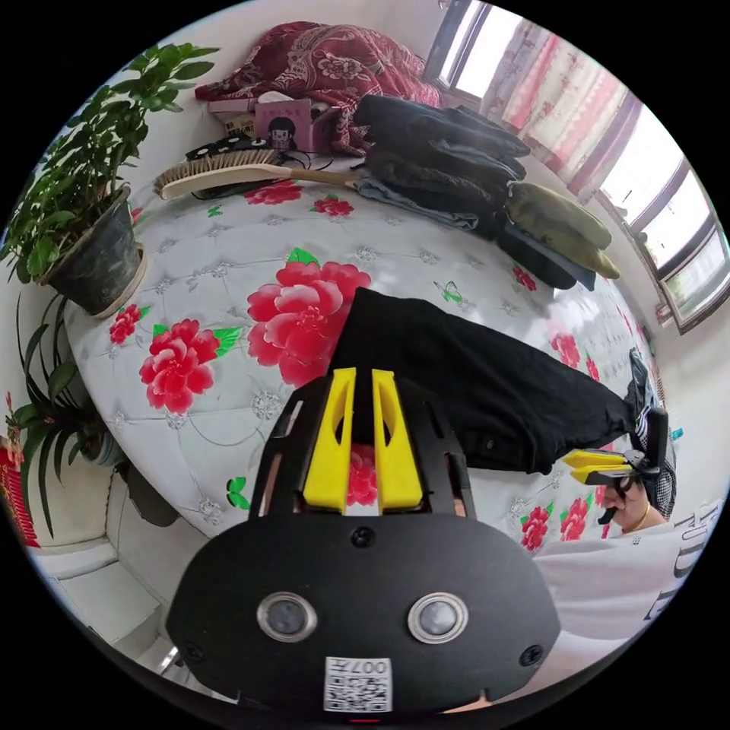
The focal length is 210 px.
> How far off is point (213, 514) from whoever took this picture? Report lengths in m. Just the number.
0.184
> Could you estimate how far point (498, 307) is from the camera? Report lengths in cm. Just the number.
39.2
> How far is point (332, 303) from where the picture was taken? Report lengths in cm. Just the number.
31.2
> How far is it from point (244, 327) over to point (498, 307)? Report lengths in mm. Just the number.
474
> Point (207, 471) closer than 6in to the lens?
No.
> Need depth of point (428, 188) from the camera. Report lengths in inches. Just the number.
15.1
